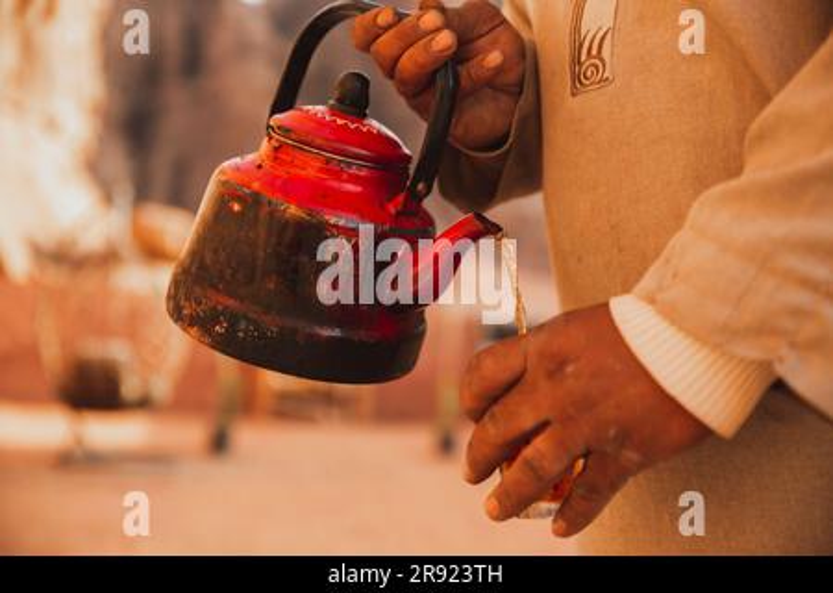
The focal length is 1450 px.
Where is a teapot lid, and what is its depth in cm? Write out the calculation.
Position in the image: (343, 128)
Endpoints: (274, 115), (410, 152)
Size in the image = sqrt((410 - 274)**2 + (152 - 115)**2) = 141 px
Actual size ~ 8.8 cm
Depth = focal length * actual size / size in the image = 1450 * 8.8 / 141 = 90.5 cm
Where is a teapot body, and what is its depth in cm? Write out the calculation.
Position in the image: (285, 265)
Endpoints: (215, 171), (393, 377)
Size in the image = sqrt((393 - 215)**2 + (377 - 171)**2) = 272 px
Actual size ~ 16.4 cm
Depth = focal length * actual size / size in the image = 1450 * 16.4 / 272 = 87.4 cm
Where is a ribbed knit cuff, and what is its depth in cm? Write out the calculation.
Position in the image: (693, 367)
Endpoints: (611, 308), (750, 410)
Size in the image = sqrt((750 - 611)**2 + (410 - 308)**2) = 172 px
Actual size ~ 8.9 cm
Depth = focal length * actual size / size in the image = 1450 * 8.9 / 172 = 75.0 cm
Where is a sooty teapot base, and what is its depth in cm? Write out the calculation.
Position in the image: (289, 341)
Endpoints: (169, 312), (410, 369)
Size in the image = sqrt((410 - 169)**2 + (369 - 312)**2) = 248 px
Actual size ~ 14.8 cm
Depth = focal length * actual size / size in the image = 1450 * 14.8 / 248 = 86.5 cm
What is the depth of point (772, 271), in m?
0.73
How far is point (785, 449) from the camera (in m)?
0.86
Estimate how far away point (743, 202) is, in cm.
74.1
